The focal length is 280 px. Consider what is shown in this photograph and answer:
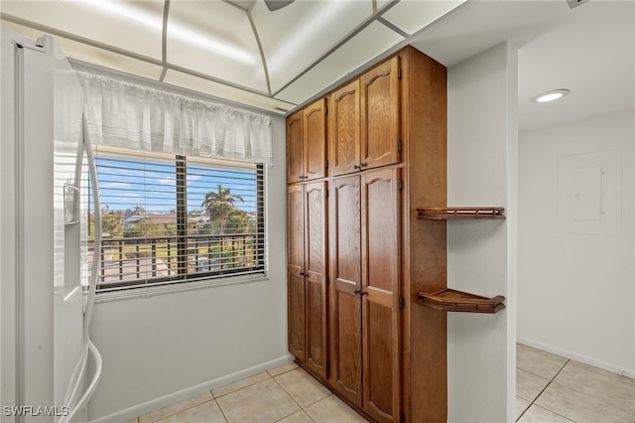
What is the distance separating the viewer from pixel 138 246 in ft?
6.72

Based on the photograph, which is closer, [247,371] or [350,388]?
[350,388]

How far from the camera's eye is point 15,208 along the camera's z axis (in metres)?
0.73

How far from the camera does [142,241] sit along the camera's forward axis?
2.06 metres

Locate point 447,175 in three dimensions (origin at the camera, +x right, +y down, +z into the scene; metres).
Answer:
(0.87, -0.24, 1.84)

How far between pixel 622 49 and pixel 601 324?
2.38 meters

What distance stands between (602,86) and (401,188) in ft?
5.98

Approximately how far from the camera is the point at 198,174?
7.57 ft

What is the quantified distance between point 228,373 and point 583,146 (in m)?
3.93

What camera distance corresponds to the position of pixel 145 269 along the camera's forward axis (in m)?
2.08

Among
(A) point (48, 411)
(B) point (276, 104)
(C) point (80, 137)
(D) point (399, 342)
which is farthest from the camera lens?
(B) point (276, 104)

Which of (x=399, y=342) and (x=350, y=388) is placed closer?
(x=399, y=342)

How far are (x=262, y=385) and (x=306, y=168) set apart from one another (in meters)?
1.89

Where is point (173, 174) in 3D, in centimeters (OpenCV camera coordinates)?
(-115, -30, 220)

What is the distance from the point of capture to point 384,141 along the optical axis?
5.71 ft

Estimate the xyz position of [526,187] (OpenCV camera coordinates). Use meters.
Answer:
(2.33, -0.27, 3.08)

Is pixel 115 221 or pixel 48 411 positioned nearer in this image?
pixel 48 411

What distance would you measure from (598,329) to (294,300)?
9.40ft

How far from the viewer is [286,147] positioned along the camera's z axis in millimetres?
2730

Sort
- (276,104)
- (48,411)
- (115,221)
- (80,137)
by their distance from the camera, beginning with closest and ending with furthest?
(48,411) → (80,137) → (115,221) → (276,104)

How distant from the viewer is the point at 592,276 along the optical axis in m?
2.61

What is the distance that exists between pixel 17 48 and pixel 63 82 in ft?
0.58

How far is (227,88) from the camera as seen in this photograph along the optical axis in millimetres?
2139
